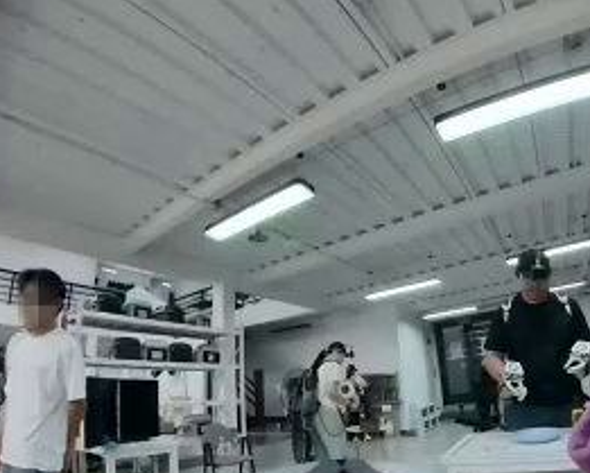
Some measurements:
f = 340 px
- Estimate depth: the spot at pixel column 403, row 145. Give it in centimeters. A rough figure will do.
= 269
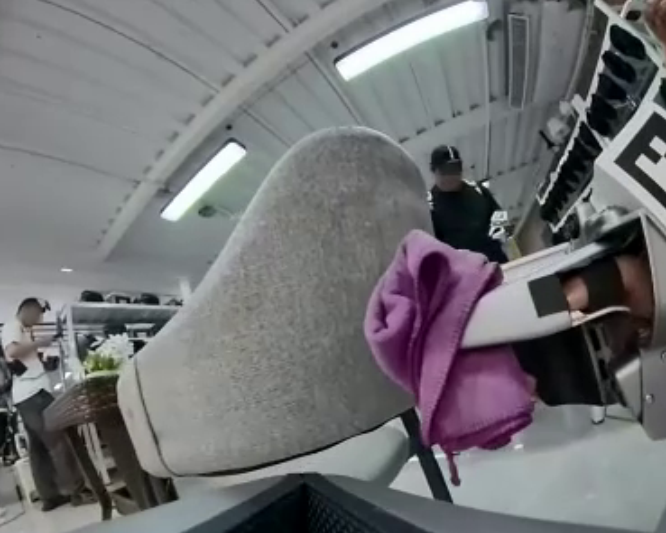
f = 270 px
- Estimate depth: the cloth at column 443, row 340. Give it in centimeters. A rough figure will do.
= 15
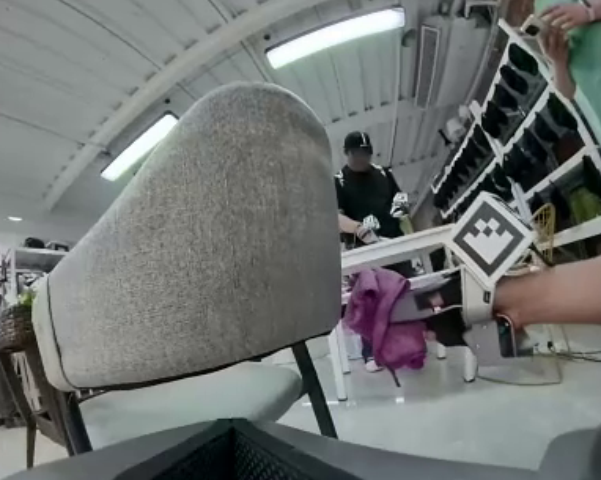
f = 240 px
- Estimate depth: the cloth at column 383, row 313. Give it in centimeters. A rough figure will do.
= 30
